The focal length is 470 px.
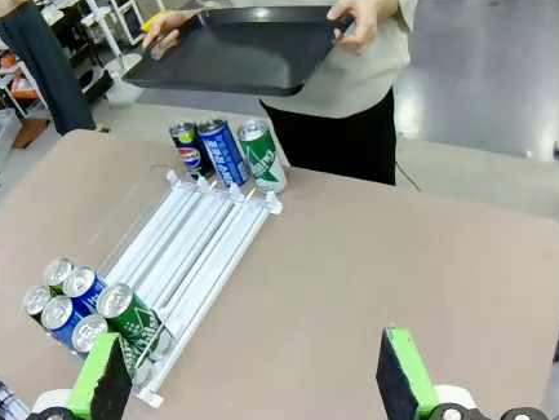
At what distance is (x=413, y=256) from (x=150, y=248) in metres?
0.44

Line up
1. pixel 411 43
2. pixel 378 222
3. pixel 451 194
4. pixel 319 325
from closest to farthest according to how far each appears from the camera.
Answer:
1. pixel 319 325
2. pixel 378 222
3. pixel 451 194
4. pixel 411 43

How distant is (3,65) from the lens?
119.29 inches

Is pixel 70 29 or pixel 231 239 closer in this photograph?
pixel 231 239

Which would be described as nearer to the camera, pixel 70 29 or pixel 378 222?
pixel 378 222

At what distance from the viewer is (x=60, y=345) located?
2.297ft

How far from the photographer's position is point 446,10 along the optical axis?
280.1cm

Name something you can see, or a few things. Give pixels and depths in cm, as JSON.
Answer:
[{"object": "tray", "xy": [230, 48], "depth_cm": 81.3}, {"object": "counter", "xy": [393, 260], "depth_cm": 65.6}, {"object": "cans", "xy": [115, 303], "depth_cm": 54.7}, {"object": "rack", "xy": [194, 234], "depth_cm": 78.5}]

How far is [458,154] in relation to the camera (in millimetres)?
1974

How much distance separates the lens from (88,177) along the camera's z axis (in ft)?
3.26

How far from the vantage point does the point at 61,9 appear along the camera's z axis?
8.831 ft

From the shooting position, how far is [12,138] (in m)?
2.99

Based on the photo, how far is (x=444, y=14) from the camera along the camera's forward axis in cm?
277.7

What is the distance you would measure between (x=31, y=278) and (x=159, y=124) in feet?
6.54

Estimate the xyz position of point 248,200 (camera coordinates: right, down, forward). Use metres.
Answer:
(-0.053, -0.015, 0.797)

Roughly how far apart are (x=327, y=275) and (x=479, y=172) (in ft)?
4.83

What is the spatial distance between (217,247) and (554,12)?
296.2 centimetres

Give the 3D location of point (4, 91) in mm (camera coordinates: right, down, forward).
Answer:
(-2146, -915, 3134)
